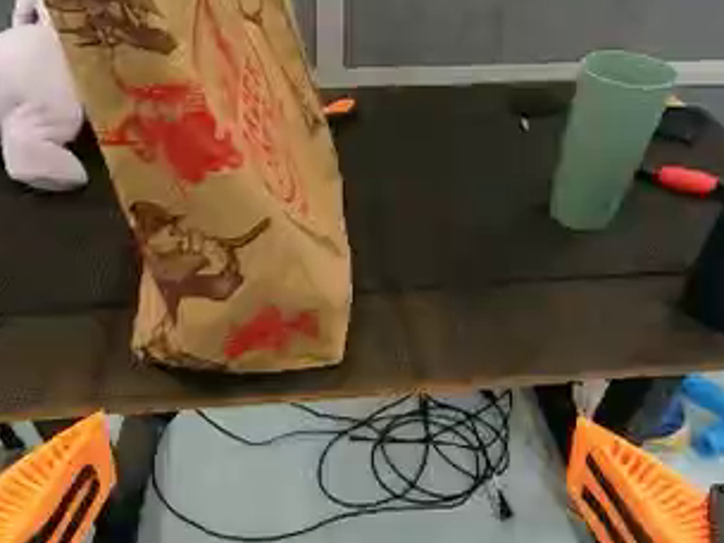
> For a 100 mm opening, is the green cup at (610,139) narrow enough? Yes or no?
yes
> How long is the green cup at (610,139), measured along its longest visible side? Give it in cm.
18.4 cm
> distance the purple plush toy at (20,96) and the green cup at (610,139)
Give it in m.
0.633 m
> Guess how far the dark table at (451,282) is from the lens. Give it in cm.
57.0 cm
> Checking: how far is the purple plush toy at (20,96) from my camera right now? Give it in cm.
63.4 cm
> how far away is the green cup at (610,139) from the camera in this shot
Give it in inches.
21.9 in
